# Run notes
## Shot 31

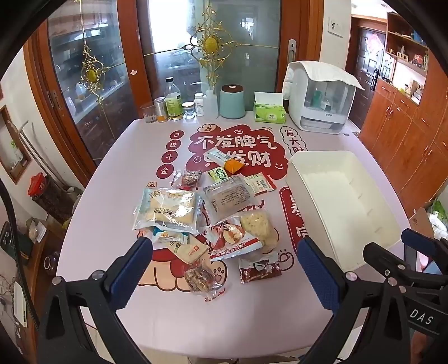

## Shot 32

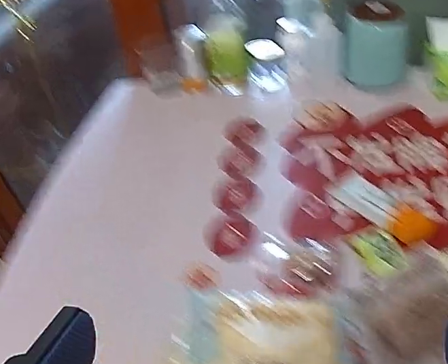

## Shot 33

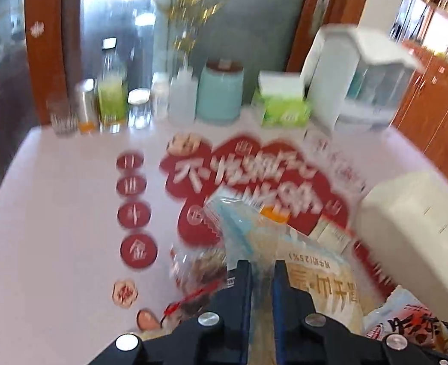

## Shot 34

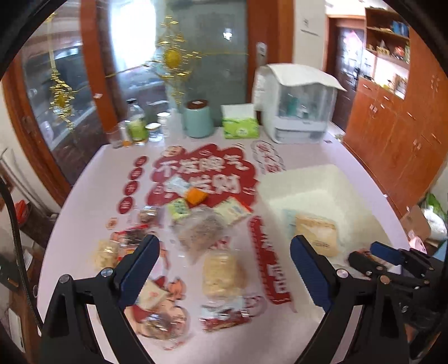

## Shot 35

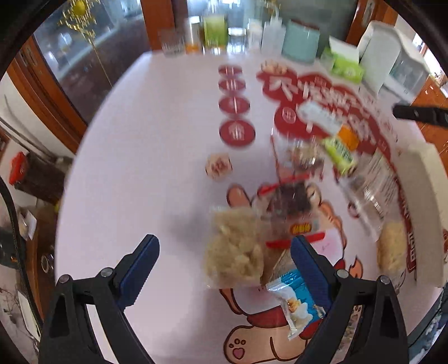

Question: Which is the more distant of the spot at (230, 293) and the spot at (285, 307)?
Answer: the spot at (230, 293)

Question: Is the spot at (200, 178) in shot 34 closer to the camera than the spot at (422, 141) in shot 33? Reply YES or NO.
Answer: YES

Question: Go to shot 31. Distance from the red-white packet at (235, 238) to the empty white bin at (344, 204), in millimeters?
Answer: around 337 millimetres

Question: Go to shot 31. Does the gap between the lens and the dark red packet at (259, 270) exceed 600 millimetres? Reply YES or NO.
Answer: NO

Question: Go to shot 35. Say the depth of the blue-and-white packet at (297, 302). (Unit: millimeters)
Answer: around 131 millimetres

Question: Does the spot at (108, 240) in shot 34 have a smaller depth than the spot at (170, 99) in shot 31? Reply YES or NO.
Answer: YES

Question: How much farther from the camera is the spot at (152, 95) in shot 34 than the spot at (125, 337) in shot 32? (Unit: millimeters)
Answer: 187 millimetres

